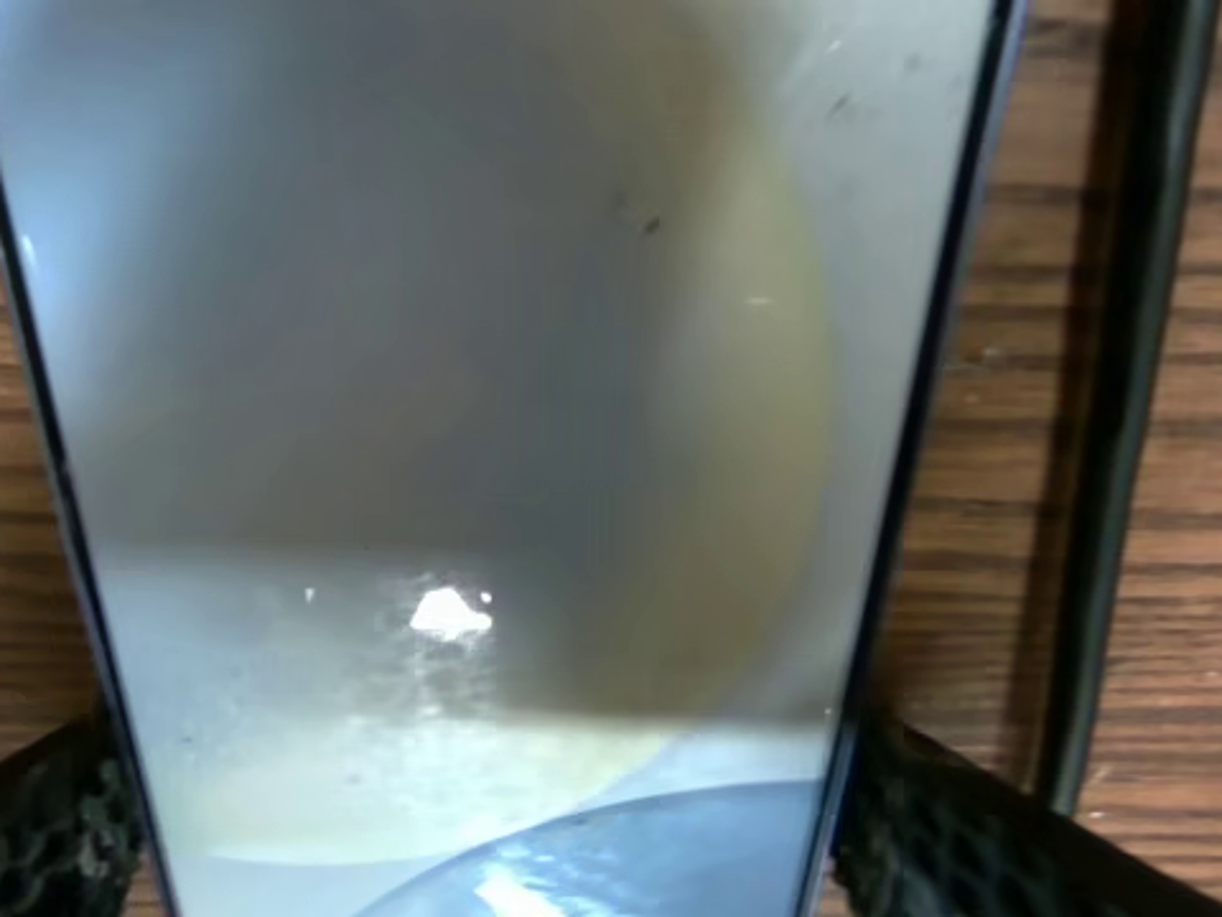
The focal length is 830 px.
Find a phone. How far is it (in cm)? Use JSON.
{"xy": [482, 268], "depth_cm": 6.6}
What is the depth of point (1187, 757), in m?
0.10
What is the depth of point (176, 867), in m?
0.09
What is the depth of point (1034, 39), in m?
0.06
